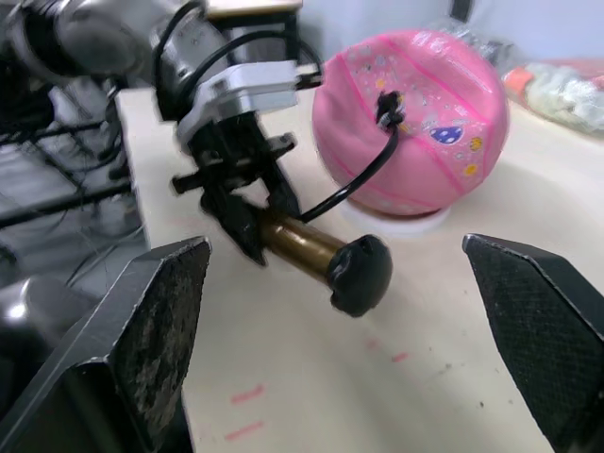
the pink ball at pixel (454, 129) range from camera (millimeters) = 271
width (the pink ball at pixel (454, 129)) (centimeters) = 15.3
